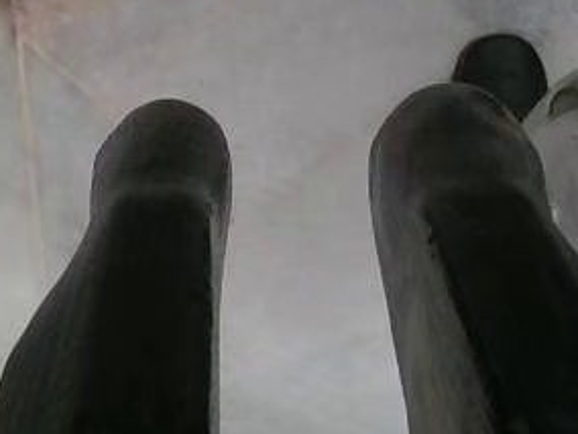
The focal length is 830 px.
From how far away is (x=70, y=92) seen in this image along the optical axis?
59.8cm

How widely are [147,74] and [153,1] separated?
0.175 feet

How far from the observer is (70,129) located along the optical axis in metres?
0.604

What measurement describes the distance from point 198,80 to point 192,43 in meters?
0.027

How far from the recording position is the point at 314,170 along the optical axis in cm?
60.3

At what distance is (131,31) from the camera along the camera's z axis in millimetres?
586

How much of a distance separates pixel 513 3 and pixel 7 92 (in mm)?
372

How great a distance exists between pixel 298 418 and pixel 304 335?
0.213 ft

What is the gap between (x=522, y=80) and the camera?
0.581 m

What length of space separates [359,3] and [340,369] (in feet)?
0.882

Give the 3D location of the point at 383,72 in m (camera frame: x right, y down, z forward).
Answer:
(0.067, -0.103, 0.586)

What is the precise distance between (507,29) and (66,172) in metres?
0.336

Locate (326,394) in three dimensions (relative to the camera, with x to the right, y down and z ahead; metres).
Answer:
(0.027, 0.130, 0.640)

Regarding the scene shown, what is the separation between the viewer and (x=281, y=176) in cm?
60.5

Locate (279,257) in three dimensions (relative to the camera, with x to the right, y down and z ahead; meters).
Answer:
(-0.007, 0.029, 0.618)

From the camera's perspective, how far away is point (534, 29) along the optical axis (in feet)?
1.893

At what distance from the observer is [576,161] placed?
298mm

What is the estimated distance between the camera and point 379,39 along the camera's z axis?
581 mm
